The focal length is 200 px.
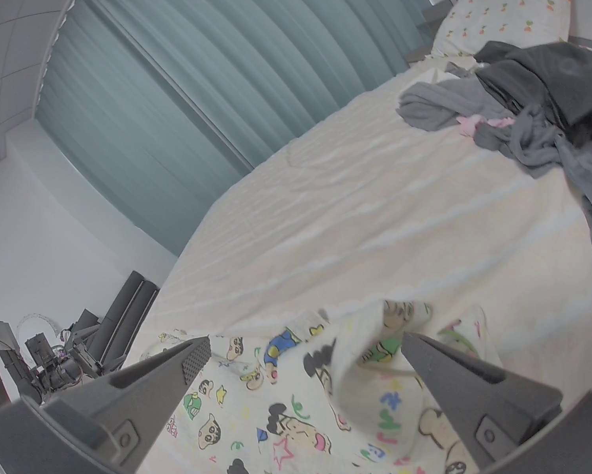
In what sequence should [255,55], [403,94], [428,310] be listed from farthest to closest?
[255,55]
[403,94]
[428,310]

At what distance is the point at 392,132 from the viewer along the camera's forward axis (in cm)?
41.3

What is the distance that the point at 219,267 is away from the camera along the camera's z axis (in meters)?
0.546

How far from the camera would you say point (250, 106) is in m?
1.228

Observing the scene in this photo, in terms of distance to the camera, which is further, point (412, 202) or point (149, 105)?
point (149, 105)

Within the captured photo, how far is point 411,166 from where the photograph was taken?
294mm

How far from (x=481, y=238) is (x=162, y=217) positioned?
8.005 feet

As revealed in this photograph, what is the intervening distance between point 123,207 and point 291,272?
2.571 meters

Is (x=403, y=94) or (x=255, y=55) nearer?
(x=403, y=94)

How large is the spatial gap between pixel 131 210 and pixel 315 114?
2.174 m

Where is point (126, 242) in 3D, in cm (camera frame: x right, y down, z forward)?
(-196.6, 6.1, 194.8)

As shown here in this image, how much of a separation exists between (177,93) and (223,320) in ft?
5.275

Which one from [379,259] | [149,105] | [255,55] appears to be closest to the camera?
[379,259]

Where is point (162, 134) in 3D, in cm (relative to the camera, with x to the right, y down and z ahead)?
(-108.7, -82.4, 136.9)

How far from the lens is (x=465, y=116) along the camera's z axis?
257mm

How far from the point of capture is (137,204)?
1866mm

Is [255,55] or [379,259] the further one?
[255,55]

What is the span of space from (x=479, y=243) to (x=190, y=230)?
2.303 meters

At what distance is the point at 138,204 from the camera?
6.114 ft

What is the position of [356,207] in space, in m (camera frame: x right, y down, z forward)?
(0.097, -0.048, 0.318)

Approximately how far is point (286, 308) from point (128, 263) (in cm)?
251.1

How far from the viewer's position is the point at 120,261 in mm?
1842

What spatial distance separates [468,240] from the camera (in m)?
0.164
